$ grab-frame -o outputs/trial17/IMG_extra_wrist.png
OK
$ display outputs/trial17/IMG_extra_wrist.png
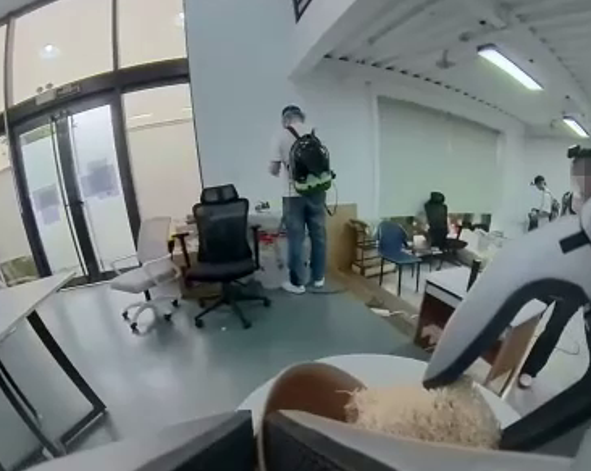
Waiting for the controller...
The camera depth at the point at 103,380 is 3.3 feet.
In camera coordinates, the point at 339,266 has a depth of 11.5 feet.
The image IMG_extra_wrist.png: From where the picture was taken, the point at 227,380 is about 3.7 feet away.
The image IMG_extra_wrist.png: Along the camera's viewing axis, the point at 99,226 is 8.5 feet out.
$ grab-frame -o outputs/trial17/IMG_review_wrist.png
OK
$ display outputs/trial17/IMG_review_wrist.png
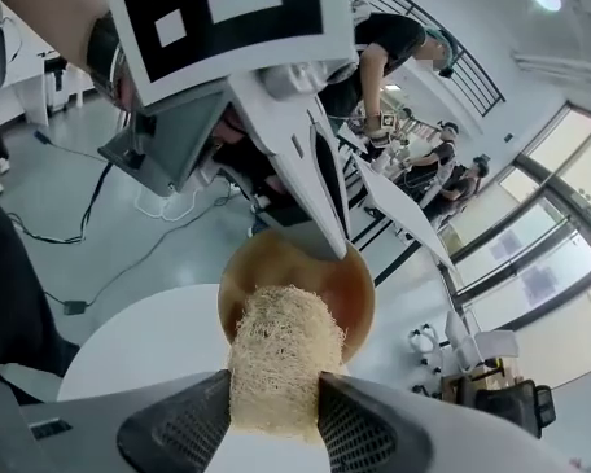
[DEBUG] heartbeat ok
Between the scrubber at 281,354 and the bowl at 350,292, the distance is 0.3 feet.
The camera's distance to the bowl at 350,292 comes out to 0.5 feet.
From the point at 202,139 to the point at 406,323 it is 7.0 feet.
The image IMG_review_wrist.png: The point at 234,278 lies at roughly 0.4 feet from the camera.
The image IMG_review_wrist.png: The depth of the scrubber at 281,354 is 0.3 feet.
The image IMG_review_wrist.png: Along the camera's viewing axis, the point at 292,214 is 0.3 feet out.
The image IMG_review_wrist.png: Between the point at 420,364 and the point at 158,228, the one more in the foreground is the point at 158,228.
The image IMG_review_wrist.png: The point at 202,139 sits 0.3 feet from the camera.
